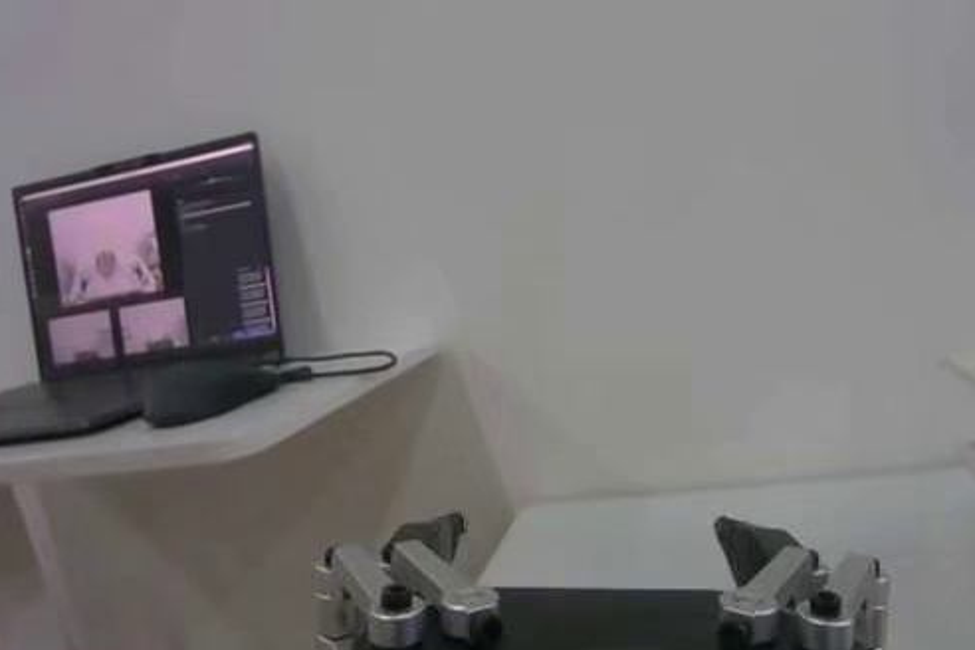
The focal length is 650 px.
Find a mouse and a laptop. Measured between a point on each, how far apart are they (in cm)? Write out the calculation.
Mouse: at (193, 391), depth ≈ 47.6 cm
Laptop: at (143, 230), depth ≈ 74.2 cm
Gap across the image ≈ 27.4 cm
Depth gap = 74.2 − 47.6 = 26.6 cm
Total distance = √(gap across the image² + depth gap²) = √(27.4² + 26.6²) = 38.2 cm
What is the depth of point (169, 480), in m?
0.83
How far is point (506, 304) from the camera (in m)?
0.71
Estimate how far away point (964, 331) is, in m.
0.64
